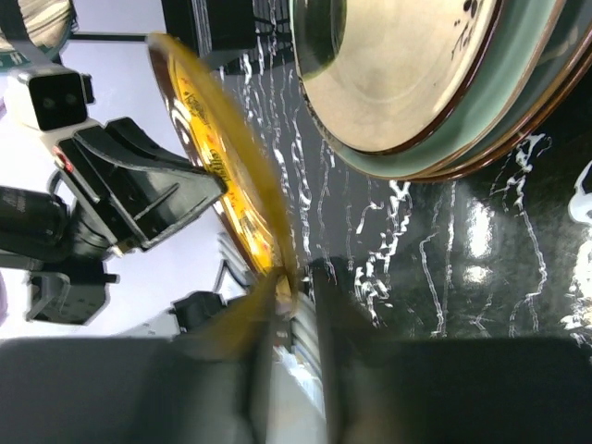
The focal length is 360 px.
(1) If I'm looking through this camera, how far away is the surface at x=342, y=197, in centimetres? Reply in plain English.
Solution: The estimated depth of the surface at x=342, y=197 from the camera is 34.3 centimetres.
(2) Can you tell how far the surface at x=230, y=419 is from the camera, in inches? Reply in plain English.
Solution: Seen from the camera, the surface at x=230, y=419 lies at a depth of 2.4 inches.
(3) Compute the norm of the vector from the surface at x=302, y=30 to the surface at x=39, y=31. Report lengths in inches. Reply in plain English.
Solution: As the crow flies, the surface at x=302, y=30 to the surface at x=39, y=31 is 15.7 inches.
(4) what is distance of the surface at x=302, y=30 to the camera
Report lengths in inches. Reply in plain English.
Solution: The distance from the camera to the surface at x=302, y=30 is 9.4 inches.
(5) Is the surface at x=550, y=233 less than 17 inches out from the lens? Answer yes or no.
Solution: Yes.
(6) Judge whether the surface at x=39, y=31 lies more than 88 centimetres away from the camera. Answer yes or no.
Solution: No.
